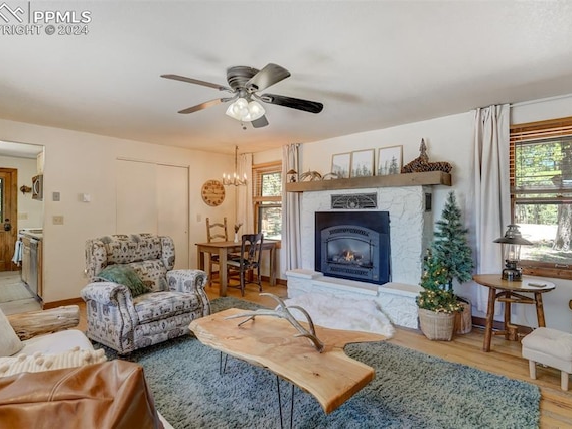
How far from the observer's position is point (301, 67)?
8.14 ft

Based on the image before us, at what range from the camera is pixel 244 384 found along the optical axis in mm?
2327

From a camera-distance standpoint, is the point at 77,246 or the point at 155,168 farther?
the point at 155,168

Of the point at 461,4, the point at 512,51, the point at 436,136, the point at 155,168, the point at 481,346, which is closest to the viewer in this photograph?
the point at 461,4

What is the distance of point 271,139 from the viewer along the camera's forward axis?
195 inches

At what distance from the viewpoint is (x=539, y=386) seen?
2.31 meters

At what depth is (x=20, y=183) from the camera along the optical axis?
6648mm

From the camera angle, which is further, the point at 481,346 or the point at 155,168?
the point at 155,168

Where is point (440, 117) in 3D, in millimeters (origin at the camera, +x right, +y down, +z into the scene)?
(1850, -1162, 3808)

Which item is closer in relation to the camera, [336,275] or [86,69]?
[86,69]

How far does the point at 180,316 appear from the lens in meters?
3.02

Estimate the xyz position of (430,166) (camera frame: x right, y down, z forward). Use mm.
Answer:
(1672, -553, 3682)

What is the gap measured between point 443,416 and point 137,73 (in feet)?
10.7

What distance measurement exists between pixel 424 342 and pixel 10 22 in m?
4.04

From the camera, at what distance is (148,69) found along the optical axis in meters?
2.49

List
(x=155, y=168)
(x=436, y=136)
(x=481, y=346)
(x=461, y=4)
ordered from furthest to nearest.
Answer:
(x=155, y=168)
(x=436, y=136)
(x=481, y=346)
(x=461, y=4)

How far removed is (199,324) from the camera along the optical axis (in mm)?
2346

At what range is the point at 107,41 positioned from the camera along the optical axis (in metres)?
2.09

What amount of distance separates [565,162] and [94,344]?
191 inches

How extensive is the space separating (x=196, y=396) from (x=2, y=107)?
359cm

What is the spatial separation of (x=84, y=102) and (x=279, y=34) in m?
2.33

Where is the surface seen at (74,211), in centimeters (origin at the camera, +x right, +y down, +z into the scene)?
(-294, -3, 443)

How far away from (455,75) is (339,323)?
2591mm
